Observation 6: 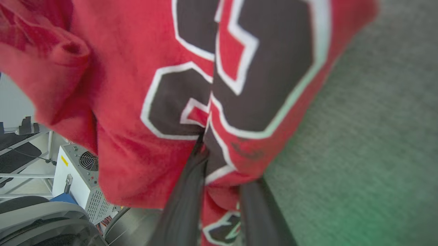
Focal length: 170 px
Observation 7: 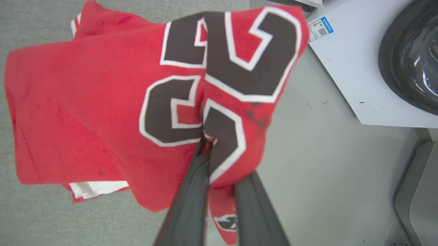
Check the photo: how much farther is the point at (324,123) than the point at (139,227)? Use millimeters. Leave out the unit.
583
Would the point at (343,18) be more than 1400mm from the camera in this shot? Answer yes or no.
no
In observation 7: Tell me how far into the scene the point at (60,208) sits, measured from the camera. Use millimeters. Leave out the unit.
154
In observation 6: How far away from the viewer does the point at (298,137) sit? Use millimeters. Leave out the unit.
70
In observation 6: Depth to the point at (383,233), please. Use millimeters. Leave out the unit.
59
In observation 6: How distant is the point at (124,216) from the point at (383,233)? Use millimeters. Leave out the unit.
380
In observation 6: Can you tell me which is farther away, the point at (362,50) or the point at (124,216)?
point at (124,216)
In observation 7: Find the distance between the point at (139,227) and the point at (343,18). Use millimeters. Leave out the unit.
797
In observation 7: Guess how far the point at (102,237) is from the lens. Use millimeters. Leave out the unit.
170
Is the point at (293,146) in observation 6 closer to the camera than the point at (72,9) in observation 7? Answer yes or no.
yes
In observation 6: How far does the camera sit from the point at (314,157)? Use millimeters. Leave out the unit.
68
